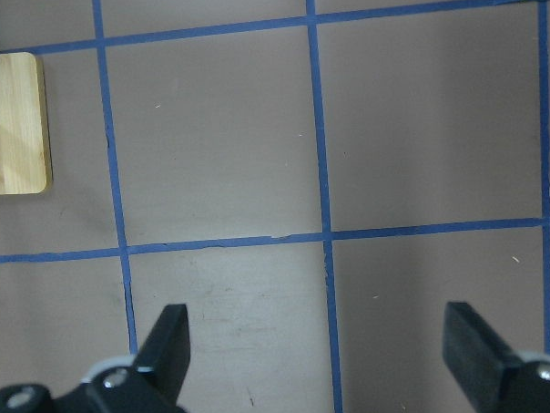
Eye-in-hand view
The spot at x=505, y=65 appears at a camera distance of 0.443 m.
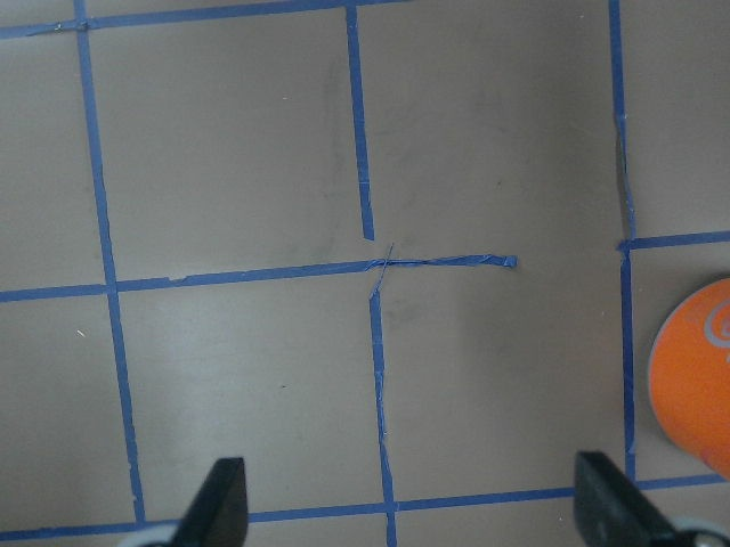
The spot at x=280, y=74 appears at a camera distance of 0.479 m.
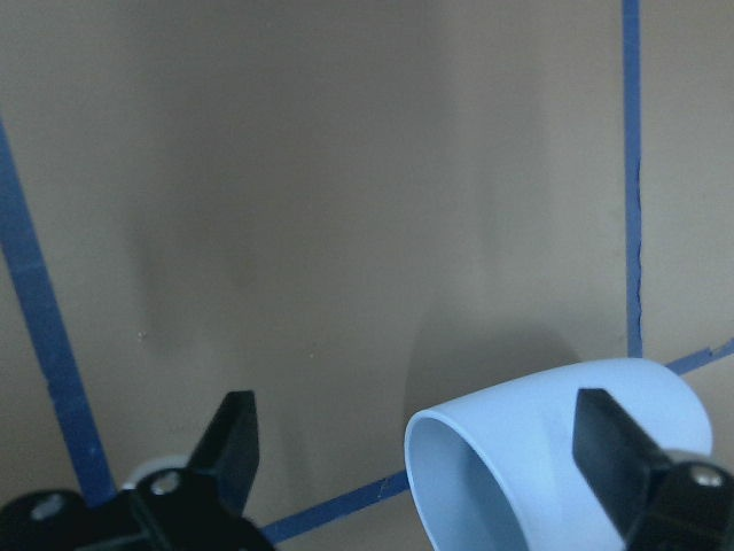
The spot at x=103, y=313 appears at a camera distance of 0.174 m.
